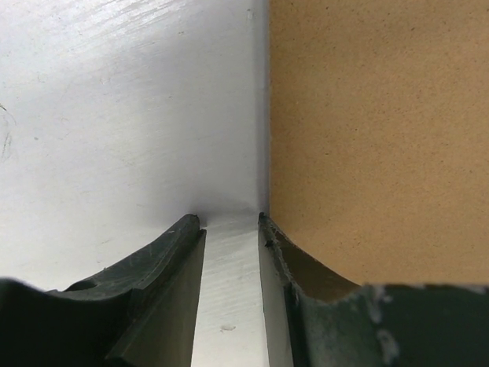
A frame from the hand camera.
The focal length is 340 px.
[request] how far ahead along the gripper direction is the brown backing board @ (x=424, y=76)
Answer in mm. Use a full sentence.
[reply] Measured along the approach axis, the fingertips are short of the brown backing board @ (x=424, y=76) by 22 mm.
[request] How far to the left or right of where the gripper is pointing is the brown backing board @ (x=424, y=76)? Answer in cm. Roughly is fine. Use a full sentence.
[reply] The left/right displacement of the brown backing board @ (x=424, y=76) relative to the tool tip is 7 cm right.
